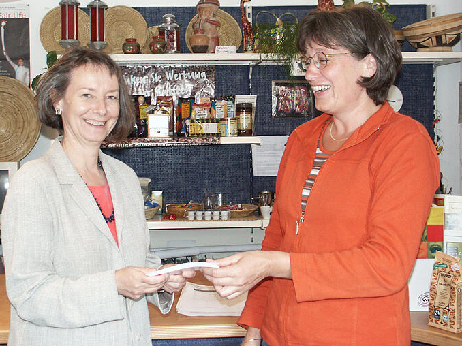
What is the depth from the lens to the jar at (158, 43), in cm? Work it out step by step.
Edge pixels: (158, 35), (158, 53)
Physical span parallel to the image plane ≈ 9.3 cm
Span in pixels = 53 - 35 = 18 px
Focal length ≈ 690 px
Depth = focal length × physical span / span in pixels = 690 × 9.3 / 18 = 356.5 cm
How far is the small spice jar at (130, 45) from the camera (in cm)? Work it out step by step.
Edge pixels: (122, 46), (140, 46)
Physical span parallel to the image plane ≈ 9.1 cm
Span in pixels = 140 - 122 = 18 px
Depth = focal length × physical span / span in pixels = 690 × 9.1 / 18 = 348.8 cm
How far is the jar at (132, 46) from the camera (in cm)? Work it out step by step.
Edge pixels: (122, 46), (140, 46)
Physical span parallel to the image plane ≈ 9.1 cm
Span in pixels = 140 - 122 = 18 px
Depth = focal length × physical span / span in pixels = 690 × 9.1 / 18 = 348.8 cm
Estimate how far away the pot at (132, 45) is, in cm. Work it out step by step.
Edge pixels: (122, 46), (140, 46)
Physical span parallel to the image plane ≈ 9.1 cm
Span in pixels = 140 - 122 = 18 px
Depth = focal length × physical span / span in pixels = 690 × 9.1 / 18 = 348.8 cm
